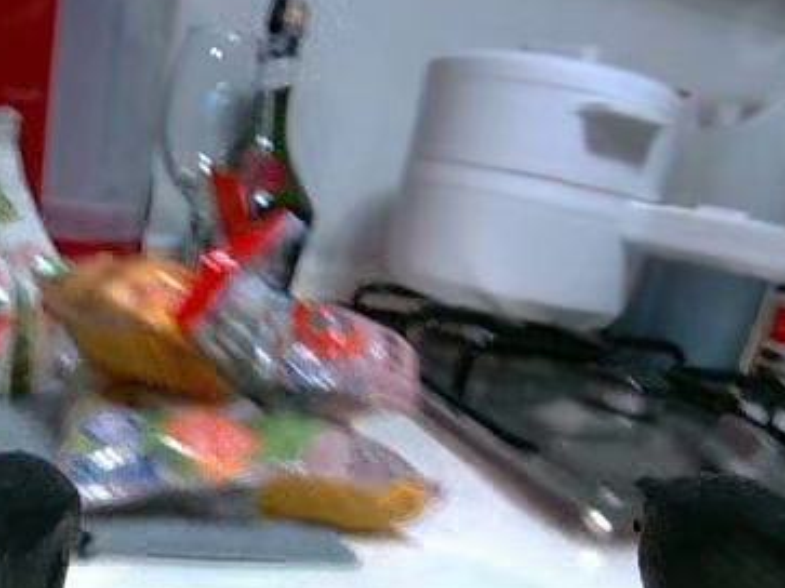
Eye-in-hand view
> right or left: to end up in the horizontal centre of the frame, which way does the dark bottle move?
Right.
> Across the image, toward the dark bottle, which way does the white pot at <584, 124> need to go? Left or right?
Left.
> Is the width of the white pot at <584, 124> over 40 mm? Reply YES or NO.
YES.
